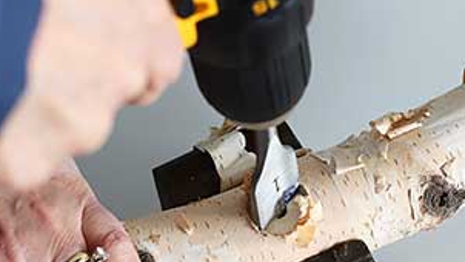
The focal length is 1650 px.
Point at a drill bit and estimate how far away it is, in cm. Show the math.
Position in the image: (271, 178)
Edges: (265, 228), (276, 127)
Size in the image = sqrt((276 - 265)**2 + (228 - 127)**2) = 102 px
Actual size ~ 4.3 cm
Depth = focal length * actual size / size in the image = 1650 * 4.3 / 102 = 69.6 cm
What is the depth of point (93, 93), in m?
0.512
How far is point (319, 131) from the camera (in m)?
0.837
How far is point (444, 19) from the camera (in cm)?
88.4
